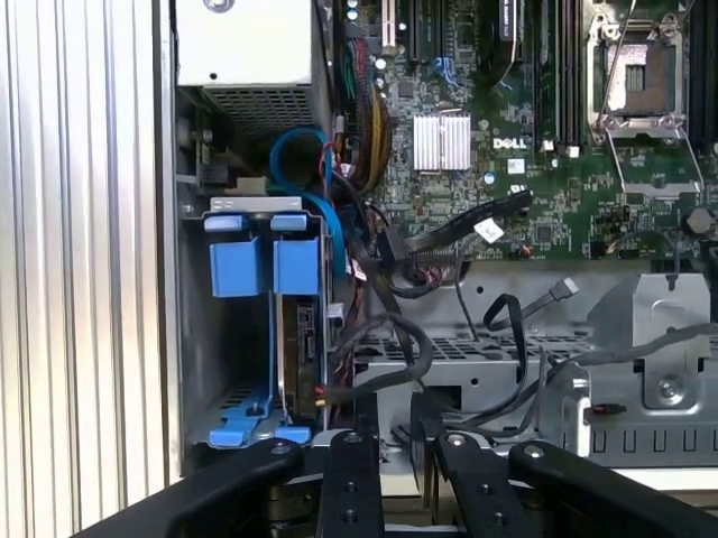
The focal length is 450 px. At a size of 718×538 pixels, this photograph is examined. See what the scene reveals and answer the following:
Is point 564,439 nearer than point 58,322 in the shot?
Yes

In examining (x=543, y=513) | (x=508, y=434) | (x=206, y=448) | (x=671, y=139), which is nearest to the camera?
(x=543, y=513)

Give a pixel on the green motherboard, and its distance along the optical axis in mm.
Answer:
(505, 147), 346 mm

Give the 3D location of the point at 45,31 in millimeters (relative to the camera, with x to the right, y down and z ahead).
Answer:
(-264, -203, 368)

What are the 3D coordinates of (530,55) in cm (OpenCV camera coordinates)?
(13.2, -17.0, 34.0)

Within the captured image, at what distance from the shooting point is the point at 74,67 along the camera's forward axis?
1.211 ft

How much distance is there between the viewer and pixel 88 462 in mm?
378

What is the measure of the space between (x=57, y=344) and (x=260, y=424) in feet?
0.804

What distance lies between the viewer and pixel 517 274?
1.191 ft

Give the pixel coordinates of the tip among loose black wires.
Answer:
(449, 234)

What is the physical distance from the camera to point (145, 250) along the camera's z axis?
0.373m

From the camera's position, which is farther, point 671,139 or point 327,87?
point 671,139

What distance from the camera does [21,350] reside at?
376mm

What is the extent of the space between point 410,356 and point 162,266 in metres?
0.156

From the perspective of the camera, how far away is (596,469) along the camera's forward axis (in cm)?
9.7

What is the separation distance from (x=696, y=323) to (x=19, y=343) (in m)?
0.510

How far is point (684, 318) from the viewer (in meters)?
0.271

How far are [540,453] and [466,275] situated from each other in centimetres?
26.7

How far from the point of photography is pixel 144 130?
0.371 m
